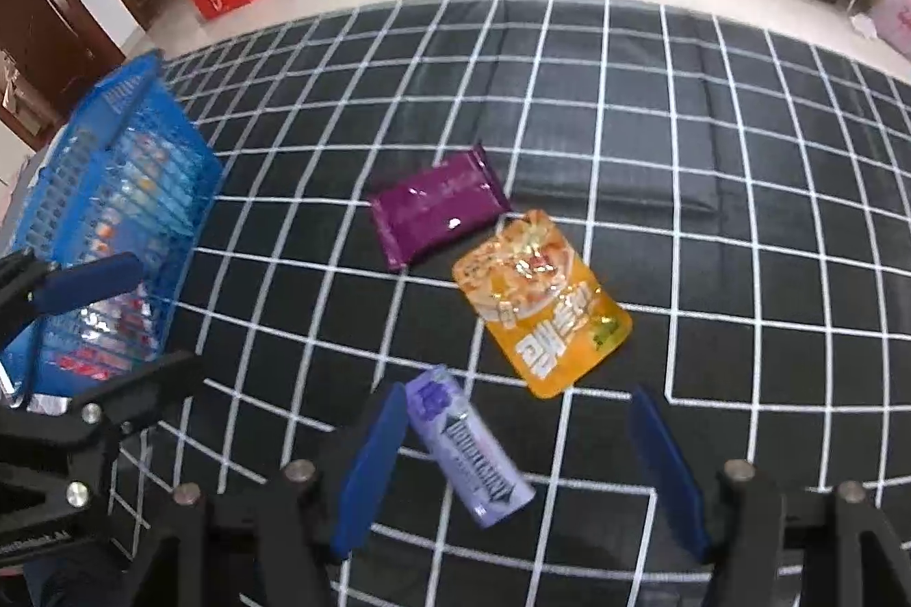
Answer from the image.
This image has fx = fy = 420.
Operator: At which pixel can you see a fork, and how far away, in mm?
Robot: This image doesn't seem to have a fork in it.
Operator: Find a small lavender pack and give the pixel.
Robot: column 469, row 447
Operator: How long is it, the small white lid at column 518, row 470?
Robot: I can't tell, because I don't see any small white lid.
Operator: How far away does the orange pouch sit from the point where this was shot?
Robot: Close to 220 mm.
